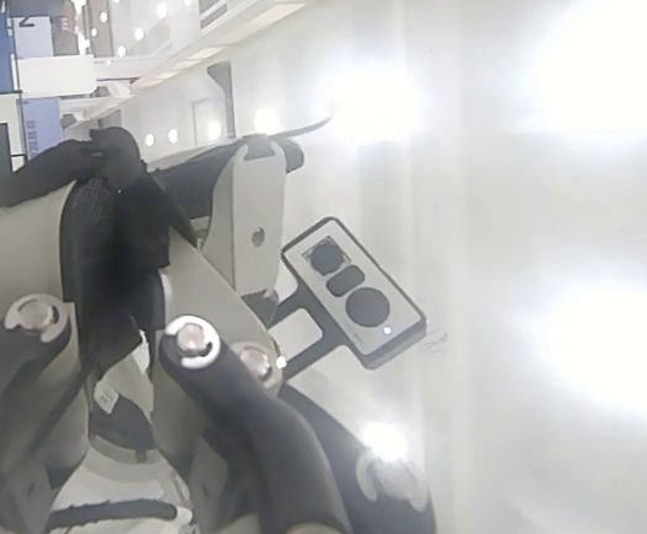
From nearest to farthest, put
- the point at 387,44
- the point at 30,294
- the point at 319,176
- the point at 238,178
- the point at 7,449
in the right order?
the point at 7,449, the point at 30,294, the point at 238,178, the point at 387,44, the point at 319,176

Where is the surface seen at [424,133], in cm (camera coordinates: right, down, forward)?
(66.5, -100.9, 442.8)

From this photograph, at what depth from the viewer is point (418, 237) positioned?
4.745m

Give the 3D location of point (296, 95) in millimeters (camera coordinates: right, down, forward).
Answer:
(-289, -1778, 5712)

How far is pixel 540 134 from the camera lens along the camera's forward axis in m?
3.649

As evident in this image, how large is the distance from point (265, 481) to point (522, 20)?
3957 mm

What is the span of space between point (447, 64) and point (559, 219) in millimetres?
1237

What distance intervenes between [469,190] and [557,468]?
1.809 metres

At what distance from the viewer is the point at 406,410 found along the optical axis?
5329 millimetres

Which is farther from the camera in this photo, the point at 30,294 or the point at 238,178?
the point at 238,178

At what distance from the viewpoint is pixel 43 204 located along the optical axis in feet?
0.379

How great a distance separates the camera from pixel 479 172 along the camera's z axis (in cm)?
415.0

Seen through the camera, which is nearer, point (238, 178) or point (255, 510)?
point (255, 510)

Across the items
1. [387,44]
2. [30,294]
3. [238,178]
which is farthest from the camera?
[387,44]

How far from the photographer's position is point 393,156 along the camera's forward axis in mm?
4752

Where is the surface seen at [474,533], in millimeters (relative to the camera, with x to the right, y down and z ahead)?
(998, 1994, 5158)

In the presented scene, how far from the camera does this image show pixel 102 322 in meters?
0.126

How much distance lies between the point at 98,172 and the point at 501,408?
470.4 cm

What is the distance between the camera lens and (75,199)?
11.8 centimetres

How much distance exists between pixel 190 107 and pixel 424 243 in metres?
3.660

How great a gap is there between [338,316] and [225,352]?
6.78 inches

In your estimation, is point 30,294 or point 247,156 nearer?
point 30,294

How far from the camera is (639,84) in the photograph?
9.672 feet
